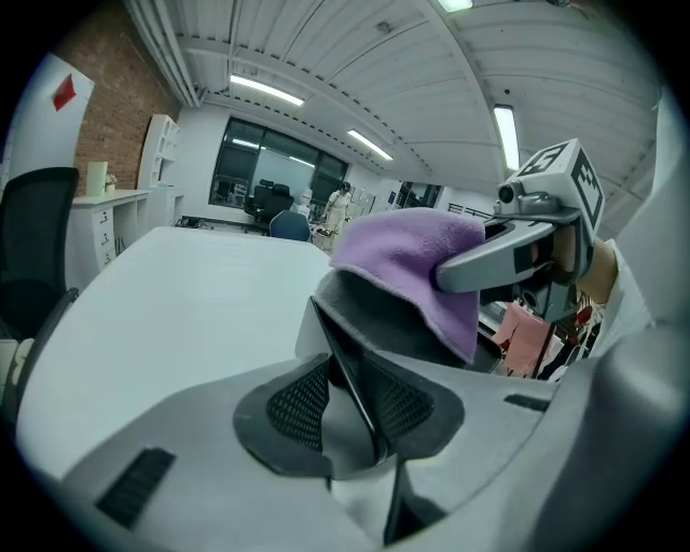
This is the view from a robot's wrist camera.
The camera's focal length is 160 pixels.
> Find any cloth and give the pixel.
[415, 263]
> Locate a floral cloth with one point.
There isn't a floral cloth in this view.
